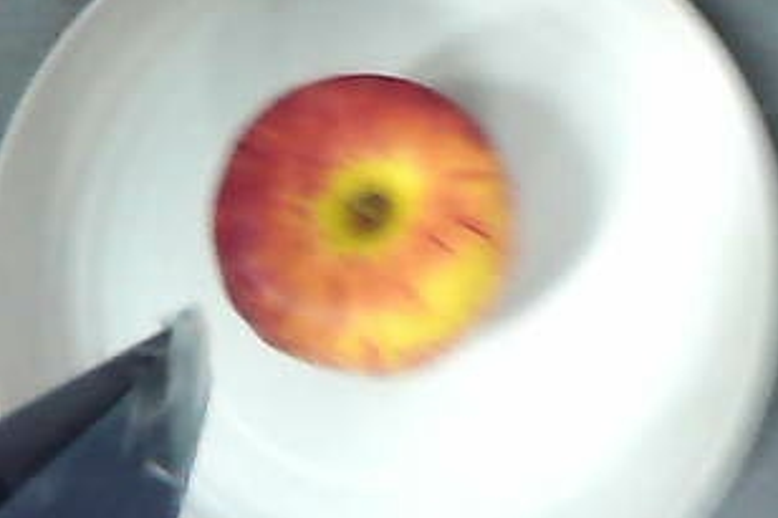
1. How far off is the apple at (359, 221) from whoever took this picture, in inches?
9.4 in
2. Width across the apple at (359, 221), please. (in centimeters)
6.3 cm
